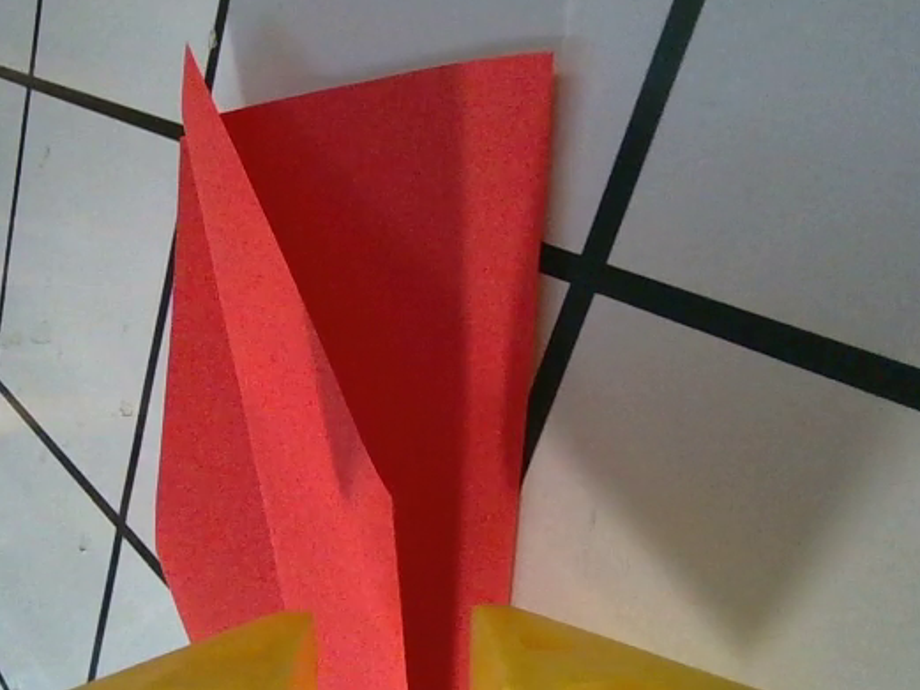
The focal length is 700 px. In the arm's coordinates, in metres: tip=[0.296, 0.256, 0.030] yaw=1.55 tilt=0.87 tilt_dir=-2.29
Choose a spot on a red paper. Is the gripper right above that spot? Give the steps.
Red paper: pixel (399, 186)
Where the gripper would land: (465, 615)
Error right in the image ≈ -0.007 m
Error up in the image ≈ 0.068 m
Image right, in the arm's axes = (cos(yaw), sin(yaw)) = (cos(1.55), sin(1.55)) = (0.021, 1.000)
Image up, in the arm's axes = (-sin(yaw), cos(yaw)) = (-1.000, 0.021)
Move = error right × image right + error up × image up = -0.007 × (0.021, 1.000) + 0.068 × (-1.000, 0.021) = (-0.068, -0.006) m
New position = tip + move = (0.296, 0.256) + (-0.068, -0.006) = (0.228, 0.250) m
Distance to move = √((-0.068)² + (-0.006)²) = 0.068 m
Lined up (within 0.02 m)? 0.068 ≥ 0.02, so no
